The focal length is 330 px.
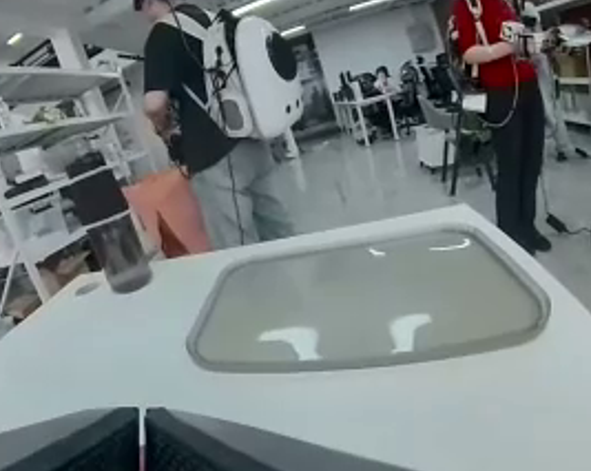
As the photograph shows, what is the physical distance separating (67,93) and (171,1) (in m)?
2.18

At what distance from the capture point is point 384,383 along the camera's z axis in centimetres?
28.1

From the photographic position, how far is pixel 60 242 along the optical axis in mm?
1740

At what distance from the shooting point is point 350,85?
18.153 feet

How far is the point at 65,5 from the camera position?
2.67 metres

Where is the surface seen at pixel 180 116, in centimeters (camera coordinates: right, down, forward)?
(-41.5, -47.2, 120.8)

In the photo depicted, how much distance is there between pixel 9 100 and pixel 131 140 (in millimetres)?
1362

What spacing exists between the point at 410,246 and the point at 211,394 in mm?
339

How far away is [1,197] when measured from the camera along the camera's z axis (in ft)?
4.33

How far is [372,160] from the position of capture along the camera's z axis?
4585 millimetres

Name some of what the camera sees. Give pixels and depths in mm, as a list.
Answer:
- person (193, 91): 1159 mm

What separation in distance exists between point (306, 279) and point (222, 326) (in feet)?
0.44

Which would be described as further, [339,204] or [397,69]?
[397,69]

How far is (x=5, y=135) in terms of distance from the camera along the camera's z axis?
1397 mm

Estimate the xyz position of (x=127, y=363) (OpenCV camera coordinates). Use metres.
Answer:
(-0.187, 0.156, 0.343)

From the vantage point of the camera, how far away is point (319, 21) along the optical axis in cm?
554.2

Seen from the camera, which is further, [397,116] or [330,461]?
[397,116]
